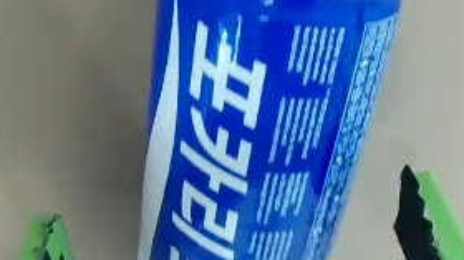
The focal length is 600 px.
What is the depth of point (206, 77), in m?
0.116
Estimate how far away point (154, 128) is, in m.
0.133
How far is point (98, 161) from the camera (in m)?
0.171
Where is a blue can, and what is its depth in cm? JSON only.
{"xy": [261, 153], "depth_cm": 11.8}
